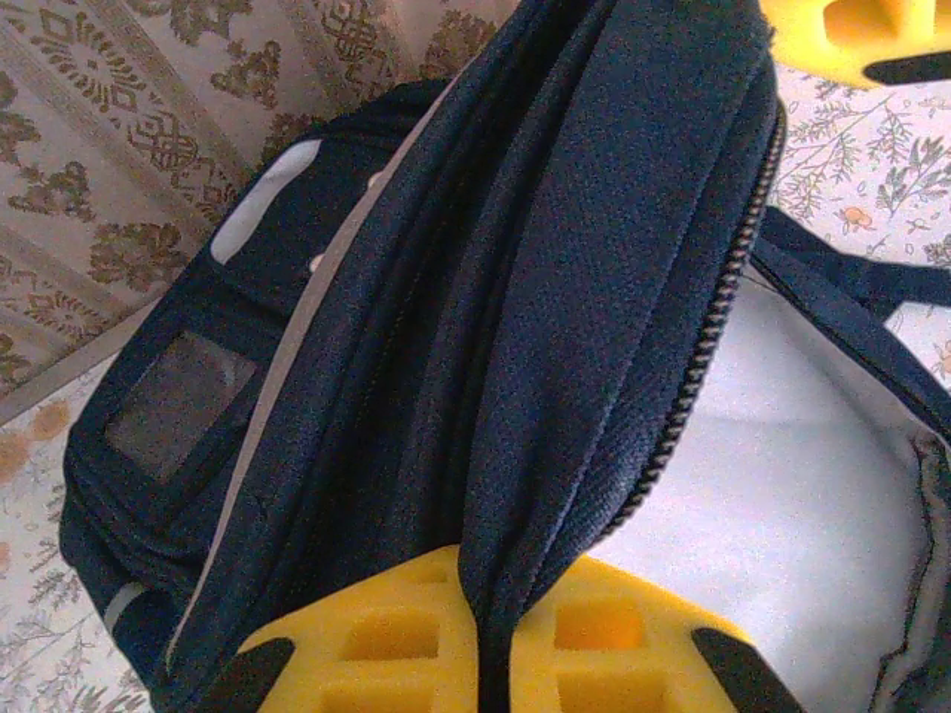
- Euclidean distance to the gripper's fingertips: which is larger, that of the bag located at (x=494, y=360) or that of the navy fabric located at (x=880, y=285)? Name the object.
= navy fabric
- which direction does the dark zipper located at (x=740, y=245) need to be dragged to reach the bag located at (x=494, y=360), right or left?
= left
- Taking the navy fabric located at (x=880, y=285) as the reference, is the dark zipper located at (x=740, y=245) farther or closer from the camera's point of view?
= closer
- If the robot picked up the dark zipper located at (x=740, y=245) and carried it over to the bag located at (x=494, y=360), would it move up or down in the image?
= down
